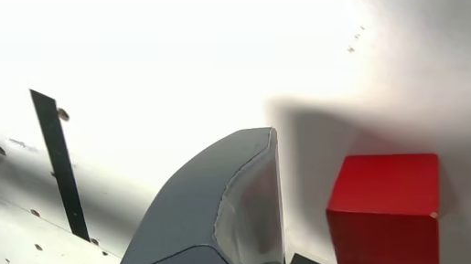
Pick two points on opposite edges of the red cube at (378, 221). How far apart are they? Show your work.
Physical size ≈ 3.9 cm
Edge pixels: (328, 222), (437, 221)
Apparent size = √((437 - 328)² + (222 - 221)²) = 109 px
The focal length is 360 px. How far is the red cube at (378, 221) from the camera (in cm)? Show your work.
Distance = focal length · physical size / apparent size = 360 · 3.9 / 109 = 12.9 cm
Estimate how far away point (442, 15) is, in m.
0.121
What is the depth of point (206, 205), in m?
0.085
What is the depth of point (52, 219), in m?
0.319
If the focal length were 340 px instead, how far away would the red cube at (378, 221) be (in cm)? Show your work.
Distance = focal length · physical size / apparent size = 340 · 3.9 / 109 = 12.2 cm
